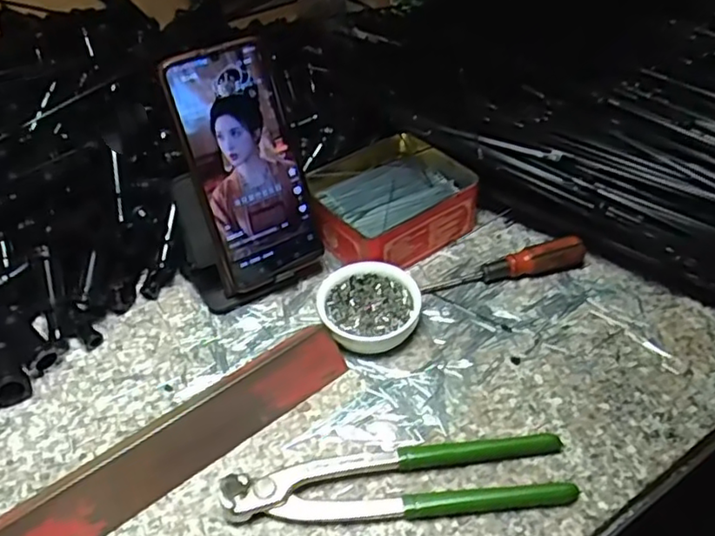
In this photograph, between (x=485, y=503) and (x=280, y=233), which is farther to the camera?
(x=280, y=233)

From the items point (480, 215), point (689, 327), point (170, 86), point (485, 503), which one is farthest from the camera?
point (480, 215)

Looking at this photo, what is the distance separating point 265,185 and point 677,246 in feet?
0.975

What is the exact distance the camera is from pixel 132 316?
0.486 meters

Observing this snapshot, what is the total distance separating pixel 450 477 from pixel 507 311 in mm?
143

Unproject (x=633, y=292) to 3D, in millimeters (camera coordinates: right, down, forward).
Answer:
(211, 19, 490)

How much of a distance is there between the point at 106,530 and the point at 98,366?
0.125 metres

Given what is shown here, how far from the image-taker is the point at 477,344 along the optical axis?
0.458 m

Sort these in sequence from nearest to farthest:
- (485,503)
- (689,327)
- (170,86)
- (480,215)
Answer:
(485,503), (170,86), (689,327), (480,215)

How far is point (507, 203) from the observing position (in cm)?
55.0

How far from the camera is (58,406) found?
42.8 centimetres

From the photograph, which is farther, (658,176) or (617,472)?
(658,176)

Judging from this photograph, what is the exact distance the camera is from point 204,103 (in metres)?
0.430

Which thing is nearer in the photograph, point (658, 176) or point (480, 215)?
point (658, 176)

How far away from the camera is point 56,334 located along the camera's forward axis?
45.3 centimetres

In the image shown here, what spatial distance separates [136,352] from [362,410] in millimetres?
169

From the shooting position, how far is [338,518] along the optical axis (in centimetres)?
36.5

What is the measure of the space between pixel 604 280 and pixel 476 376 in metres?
0.143

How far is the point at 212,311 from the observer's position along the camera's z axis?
1.593 ft

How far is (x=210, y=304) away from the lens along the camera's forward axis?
0.488 metres

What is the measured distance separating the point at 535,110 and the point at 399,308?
0.647 ft

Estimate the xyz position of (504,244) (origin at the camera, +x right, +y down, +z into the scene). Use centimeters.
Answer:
(12.3, -2.0, 53.5)

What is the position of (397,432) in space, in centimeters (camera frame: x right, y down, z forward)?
(2.5, 10.4, 40.6)
